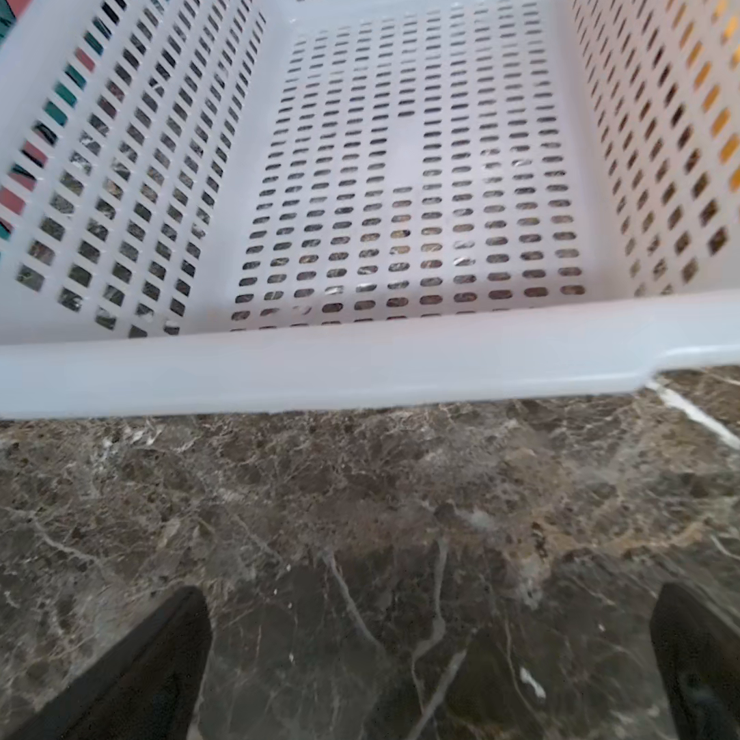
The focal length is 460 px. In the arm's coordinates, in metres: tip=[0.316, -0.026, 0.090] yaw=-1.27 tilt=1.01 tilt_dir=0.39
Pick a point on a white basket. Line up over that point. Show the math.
White basket: at (612, 151)
Spot straight below the gripper: (458, 619)
Offset right in the image ≈ 0.080 m
Offset up in the image ≈ 0.172 m
Image right, in the arm's axes = (cos(yaw), sin(yaw)) = (cos(-1.27), sin(-1.27)) = (0.296, -0.955)
Image up, in the arm's axes = (-sin(yaw), cos(yaw)) = (0.955, 0.296)
Move = offset right × image right + offset up × image up = 0.080 × (0.296, -0.955) + 0.172 × (0.955, 0.296) = (0.188, -0.025) m
Target = tip + move = (0.316, -0.026) + (0.188, -0.025) = (0.504, -0.051) m
Length of the move = √(0.188² + (-0.025)²) = 0.190 m
Lined up before the move (within 0.02 m)? 0.190 ≥ 0.02, so no
